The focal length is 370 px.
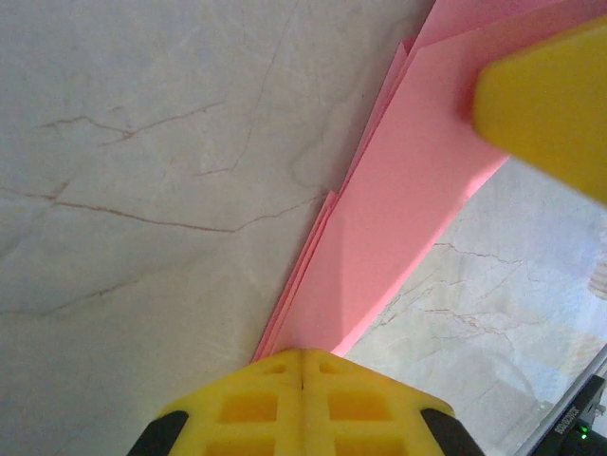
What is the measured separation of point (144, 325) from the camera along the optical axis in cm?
6.7

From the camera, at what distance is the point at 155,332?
0.224ft

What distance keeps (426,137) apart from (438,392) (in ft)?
0.375

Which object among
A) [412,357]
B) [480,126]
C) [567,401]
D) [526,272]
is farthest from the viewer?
[567,401]

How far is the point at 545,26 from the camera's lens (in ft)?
0.303

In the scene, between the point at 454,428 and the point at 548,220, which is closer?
the point at 454,428

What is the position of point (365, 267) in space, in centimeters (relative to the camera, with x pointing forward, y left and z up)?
(9.4, -1.7, -1.0)

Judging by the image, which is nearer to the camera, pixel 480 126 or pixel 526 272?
pixel 480 126

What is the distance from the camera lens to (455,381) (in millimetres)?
163

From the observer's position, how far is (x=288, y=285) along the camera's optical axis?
0.086 metres

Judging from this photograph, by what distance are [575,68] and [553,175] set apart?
0.063 feet

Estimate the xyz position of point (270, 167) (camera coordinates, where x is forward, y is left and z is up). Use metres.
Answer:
(0.075, 0.005, 0.012)

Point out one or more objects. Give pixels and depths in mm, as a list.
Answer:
- pink layers (417, 190): 94 mm

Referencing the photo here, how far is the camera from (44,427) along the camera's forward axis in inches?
2.38

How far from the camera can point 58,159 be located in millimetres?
52

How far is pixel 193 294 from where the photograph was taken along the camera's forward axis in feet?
0.233

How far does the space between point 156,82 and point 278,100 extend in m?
0.023
